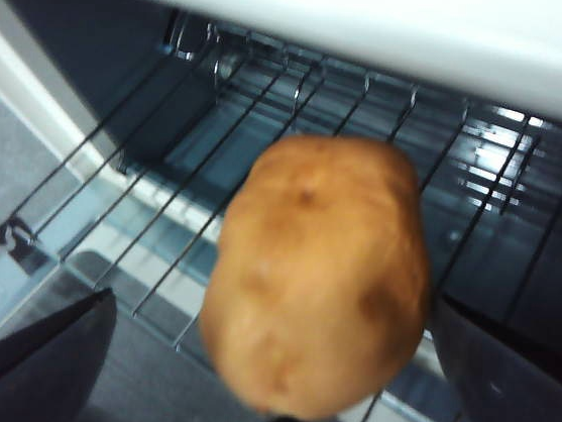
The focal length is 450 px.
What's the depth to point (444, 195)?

About 25.5 cm.

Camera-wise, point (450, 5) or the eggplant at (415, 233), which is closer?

No eggplant in this image.

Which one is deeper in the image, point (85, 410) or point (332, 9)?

Point (85, 410).

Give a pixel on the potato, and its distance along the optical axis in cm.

(318, 276), 11.2 cm

